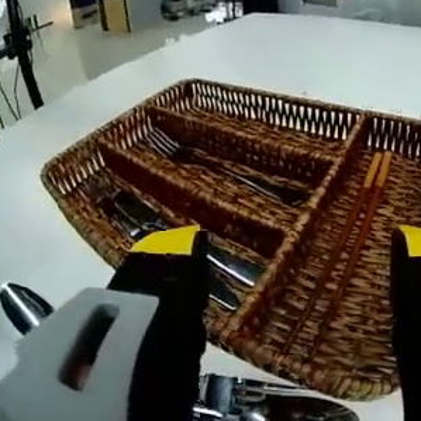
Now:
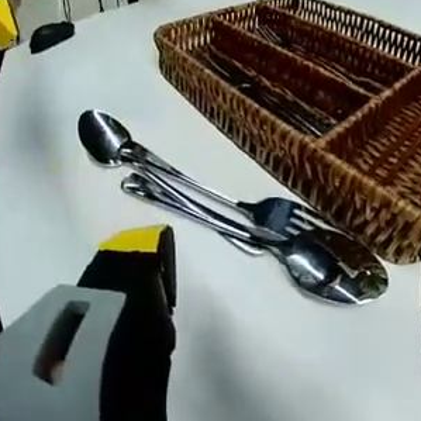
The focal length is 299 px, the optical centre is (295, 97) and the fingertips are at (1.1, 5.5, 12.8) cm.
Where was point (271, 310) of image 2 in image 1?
out of view
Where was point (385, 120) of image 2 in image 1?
[311, 237]
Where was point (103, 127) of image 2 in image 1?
[20, 306]
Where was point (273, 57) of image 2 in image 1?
[167, 188]
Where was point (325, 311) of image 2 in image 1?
out of view
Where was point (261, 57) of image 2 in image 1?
[155, 185]
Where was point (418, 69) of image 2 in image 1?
[338, 162]
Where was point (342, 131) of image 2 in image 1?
[257, 299]
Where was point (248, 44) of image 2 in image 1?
[138, 172]
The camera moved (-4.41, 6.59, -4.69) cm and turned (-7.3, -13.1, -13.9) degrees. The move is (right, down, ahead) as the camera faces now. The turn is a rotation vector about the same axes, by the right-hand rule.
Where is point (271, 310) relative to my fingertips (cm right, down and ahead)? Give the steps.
In image 1: out of view, so can't triangulate
Depth by eye ≈ 13.5 cm
Right of the camera ≈ -1.4 cm
Down from the camera ≈ 11.9 cm
Offset = (right, down, depth) − fingertips = (-1.4, 11.9, 13.5) − (1.1, 5.5, 12.8) = (-2.5, 6.4, 0.7) cm
Between the fingers? no
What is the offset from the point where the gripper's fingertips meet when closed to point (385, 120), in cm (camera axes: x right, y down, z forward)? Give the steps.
In image 1: (311, 237)
Lens distortion: too large to triangulate
Depth by eye ≈ 26.2 cm
Right of the camera ≈ 8.2 cm
Down from the camera ≈ 2.1 cm
Offset = (right, down, depth) − fingertips = (8.2, 2.1, 26.2) − (1.1, 5.5, 12.8) = (7.1, -3.4, 13.4) cm
Between the fingers? no
